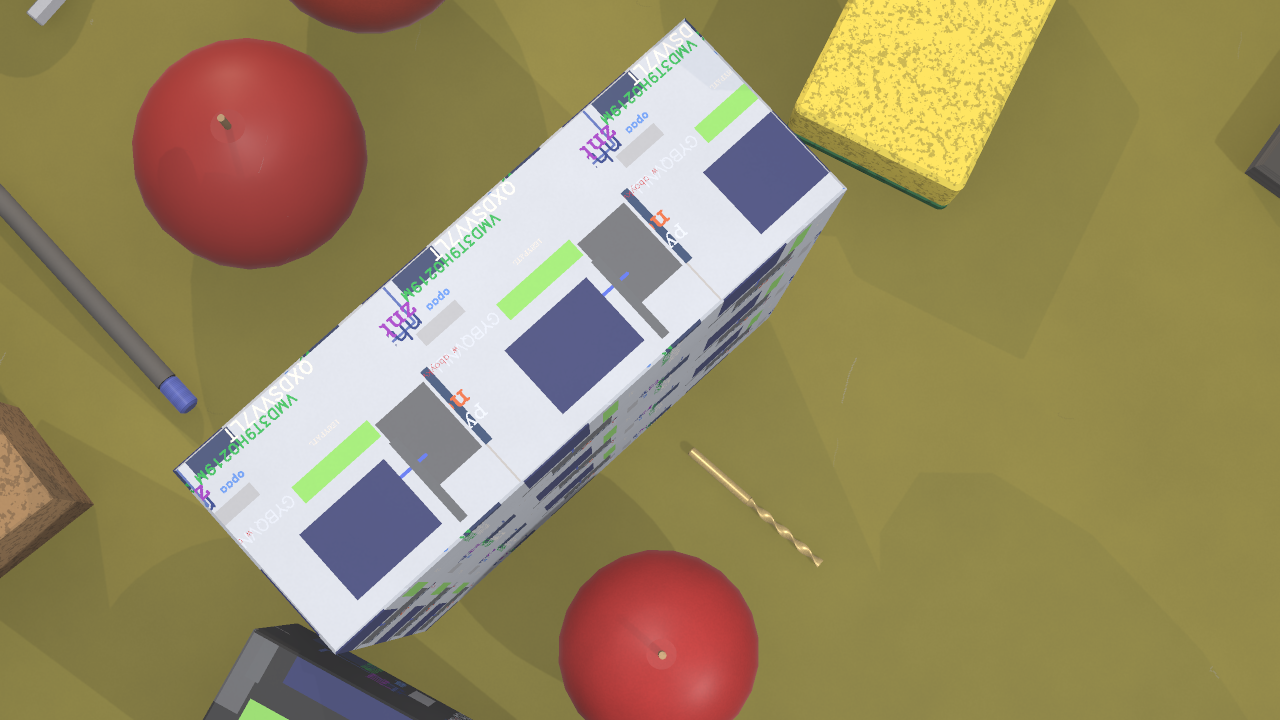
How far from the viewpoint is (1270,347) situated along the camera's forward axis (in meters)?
0.636

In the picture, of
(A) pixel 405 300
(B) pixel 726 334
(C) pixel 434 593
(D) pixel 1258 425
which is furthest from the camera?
(D) pixel 1258 425

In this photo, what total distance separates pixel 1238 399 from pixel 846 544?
15.9 cm

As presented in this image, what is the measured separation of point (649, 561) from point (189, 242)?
19.4cm

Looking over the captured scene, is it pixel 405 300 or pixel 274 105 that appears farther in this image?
pixel 274 105

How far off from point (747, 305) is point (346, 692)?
17.9cm

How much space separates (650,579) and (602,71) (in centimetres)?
20.2

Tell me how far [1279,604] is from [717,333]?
267mm

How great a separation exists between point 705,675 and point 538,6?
0.870 ft

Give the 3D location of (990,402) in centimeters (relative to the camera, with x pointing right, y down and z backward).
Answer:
(13.2, 1.6, -63.1)

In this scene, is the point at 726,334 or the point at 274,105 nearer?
the point at 726,334

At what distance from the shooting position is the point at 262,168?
1.848 ft

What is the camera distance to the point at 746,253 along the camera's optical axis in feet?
1.389

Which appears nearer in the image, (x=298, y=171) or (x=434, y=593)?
(x=434, y=593)

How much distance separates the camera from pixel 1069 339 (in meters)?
0.635

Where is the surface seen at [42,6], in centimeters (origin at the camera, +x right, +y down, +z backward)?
(-22.7, -13.4, -63.6)

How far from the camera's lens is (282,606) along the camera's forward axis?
0.616 meters

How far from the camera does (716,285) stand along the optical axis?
42.2cm

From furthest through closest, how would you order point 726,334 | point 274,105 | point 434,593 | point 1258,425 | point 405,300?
point 1258,425
point 274,105
point 726,334
point 434,593
point 405,300

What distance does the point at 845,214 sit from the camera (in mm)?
640

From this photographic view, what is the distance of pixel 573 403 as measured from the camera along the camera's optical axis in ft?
1.370

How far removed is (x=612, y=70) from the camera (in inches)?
25.40

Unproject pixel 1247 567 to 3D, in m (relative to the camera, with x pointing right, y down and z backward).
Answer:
(0.226, 0.077, -0.625)
